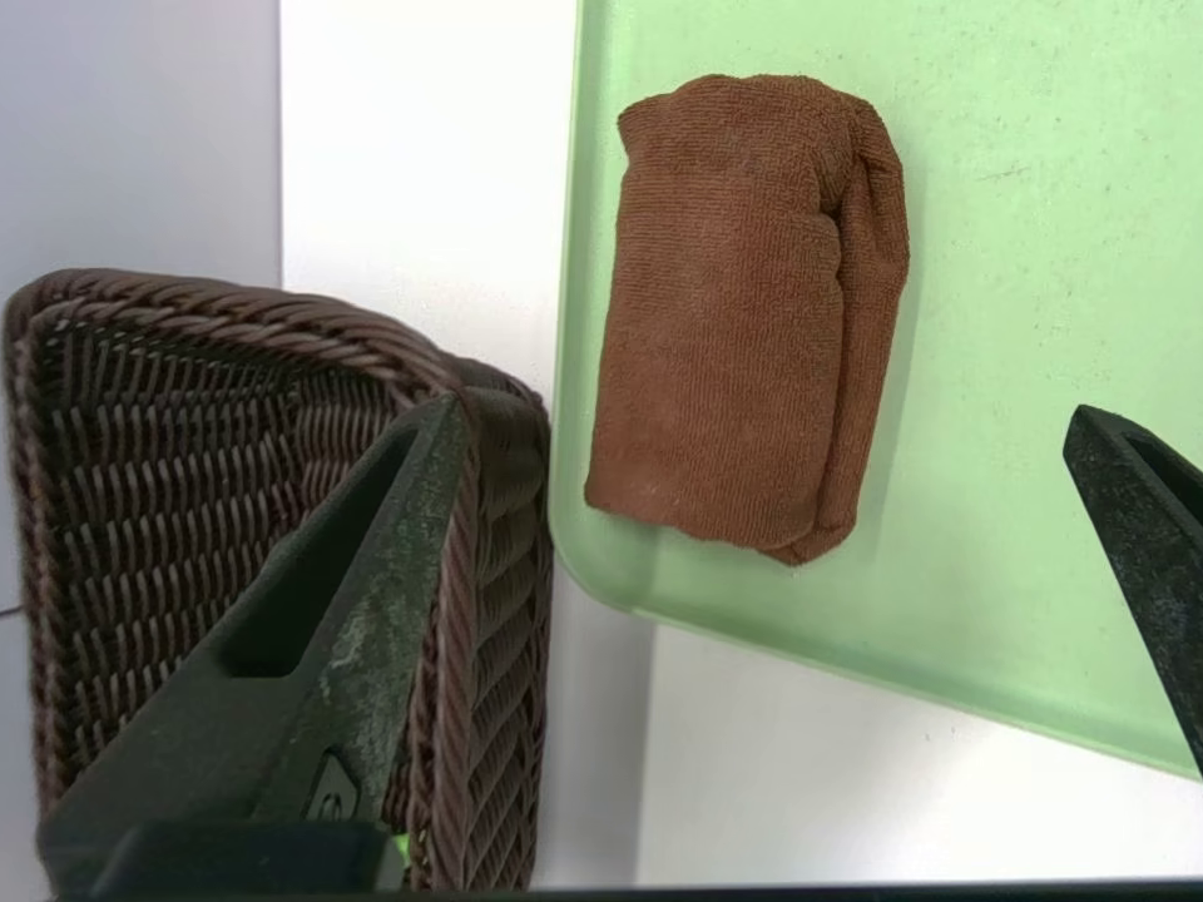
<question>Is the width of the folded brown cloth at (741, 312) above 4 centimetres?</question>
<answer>yes</answer>
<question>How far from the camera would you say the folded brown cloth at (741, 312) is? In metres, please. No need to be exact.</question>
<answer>Looks like 0.21 metres.</answer>
